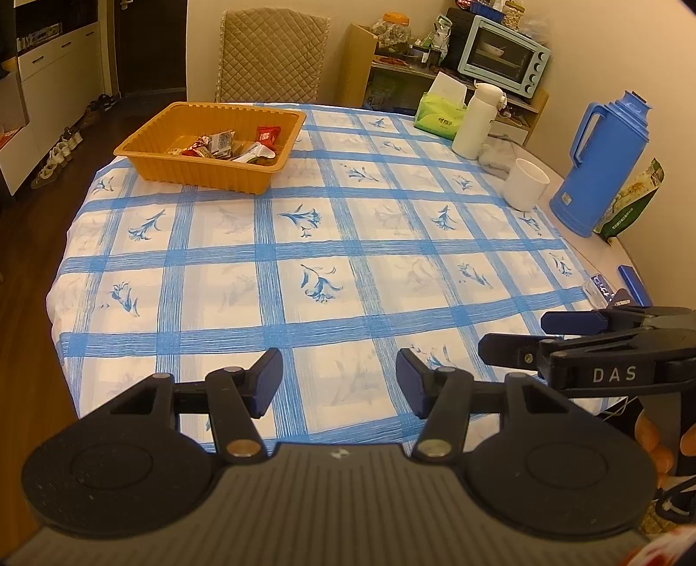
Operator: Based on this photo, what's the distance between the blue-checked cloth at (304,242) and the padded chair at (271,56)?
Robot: 107.9 cm
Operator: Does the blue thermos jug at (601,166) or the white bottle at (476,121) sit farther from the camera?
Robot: the white bottle
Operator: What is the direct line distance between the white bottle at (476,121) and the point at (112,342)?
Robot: 75.6 cm
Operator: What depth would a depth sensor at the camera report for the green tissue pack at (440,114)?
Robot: 69.4 cm
